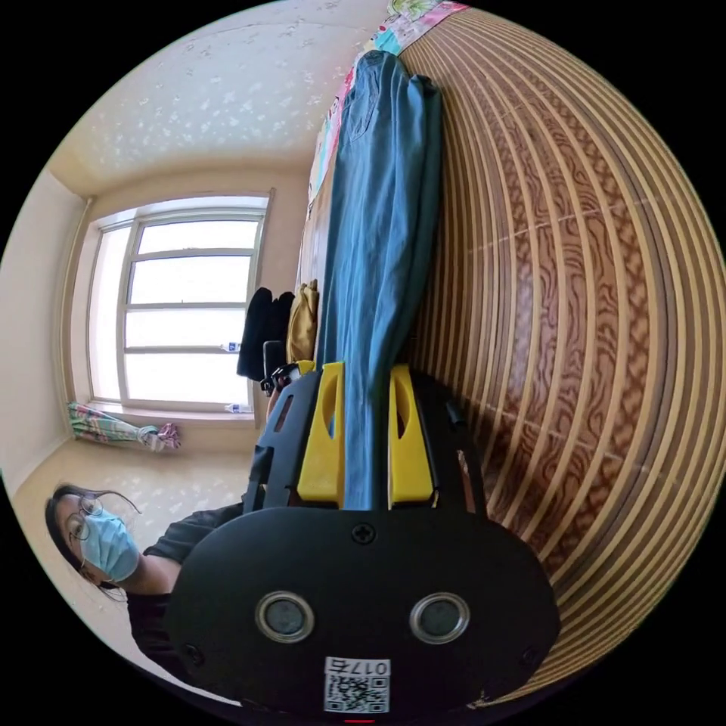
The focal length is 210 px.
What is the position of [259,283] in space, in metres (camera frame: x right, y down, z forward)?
(-0.819, -0.683, 1.470)

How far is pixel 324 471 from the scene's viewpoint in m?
0.07

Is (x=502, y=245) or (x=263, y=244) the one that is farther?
(x=263, y=244)

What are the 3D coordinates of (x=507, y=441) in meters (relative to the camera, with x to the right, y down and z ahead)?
(0.068, 0.033, 0.084)

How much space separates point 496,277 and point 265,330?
838 mm

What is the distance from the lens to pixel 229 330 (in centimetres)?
161.0

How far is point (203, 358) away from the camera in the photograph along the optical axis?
154.5 centimetres

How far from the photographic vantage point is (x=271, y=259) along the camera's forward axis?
1.45 metres

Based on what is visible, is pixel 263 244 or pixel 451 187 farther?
pixel 263 244

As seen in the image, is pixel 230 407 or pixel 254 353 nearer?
pixel 254 353

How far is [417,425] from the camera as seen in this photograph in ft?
0.27

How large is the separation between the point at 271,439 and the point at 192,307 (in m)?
2.12

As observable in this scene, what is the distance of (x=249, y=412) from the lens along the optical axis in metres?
1.68

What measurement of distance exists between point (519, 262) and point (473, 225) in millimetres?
40

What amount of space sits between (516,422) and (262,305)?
887 millimetres

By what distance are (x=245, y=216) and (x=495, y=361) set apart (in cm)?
235.4

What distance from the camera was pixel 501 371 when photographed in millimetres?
90

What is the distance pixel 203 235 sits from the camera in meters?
1.43

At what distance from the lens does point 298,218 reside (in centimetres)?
142.6

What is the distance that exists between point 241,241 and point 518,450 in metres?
2.28

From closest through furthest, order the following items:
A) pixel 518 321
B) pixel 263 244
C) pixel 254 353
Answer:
pixel 518 321 → pixel 254 353 → pixel 263 244

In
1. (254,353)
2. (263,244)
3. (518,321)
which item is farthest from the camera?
(263,244)

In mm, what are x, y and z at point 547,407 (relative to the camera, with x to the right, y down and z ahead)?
(75, 15, 67)
